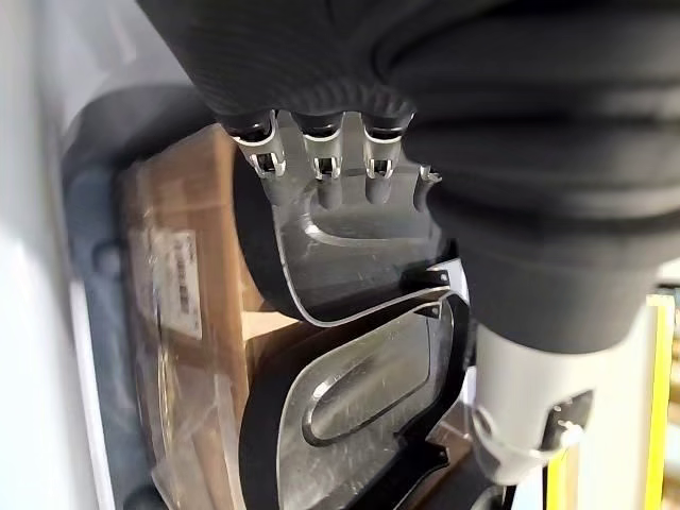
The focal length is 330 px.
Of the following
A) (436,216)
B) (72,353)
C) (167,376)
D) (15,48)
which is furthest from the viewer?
(167,376)

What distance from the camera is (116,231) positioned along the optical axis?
392 mm

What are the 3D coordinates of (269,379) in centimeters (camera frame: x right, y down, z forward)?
(-5.1, 6.9, 21.8)

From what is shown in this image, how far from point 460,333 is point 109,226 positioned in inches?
18.61

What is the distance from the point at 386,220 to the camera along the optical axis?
343mm

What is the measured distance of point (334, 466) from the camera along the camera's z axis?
0.28m

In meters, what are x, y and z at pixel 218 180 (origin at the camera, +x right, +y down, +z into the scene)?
(-0.086, -0.063, 0.221)

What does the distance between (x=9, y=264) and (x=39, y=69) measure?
0.192ft

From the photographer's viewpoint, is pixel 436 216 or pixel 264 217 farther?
pixel 264 217

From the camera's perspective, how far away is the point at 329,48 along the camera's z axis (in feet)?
0.20

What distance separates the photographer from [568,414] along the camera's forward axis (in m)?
0.07

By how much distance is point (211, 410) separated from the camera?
25.9cm

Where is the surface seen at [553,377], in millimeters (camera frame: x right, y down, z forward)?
(38, 19, 62)

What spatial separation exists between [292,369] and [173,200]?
0.17 meters

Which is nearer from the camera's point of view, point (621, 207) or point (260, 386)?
point (621, 207)

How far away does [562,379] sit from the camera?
0.06m

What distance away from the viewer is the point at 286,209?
245 mm

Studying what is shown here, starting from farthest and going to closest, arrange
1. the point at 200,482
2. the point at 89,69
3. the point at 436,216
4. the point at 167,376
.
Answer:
the point at 167,376
the point at 200,482
the point at 89,69
the point at 436,216

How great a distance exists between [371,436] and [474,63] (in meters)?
0.34

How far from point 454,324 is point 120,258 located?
439 millimetres

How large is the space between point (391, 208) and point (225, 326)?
0.20m

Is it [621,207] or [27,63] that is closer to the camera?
[621,207]

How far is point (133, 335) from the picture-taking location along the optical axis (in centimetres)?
39.3
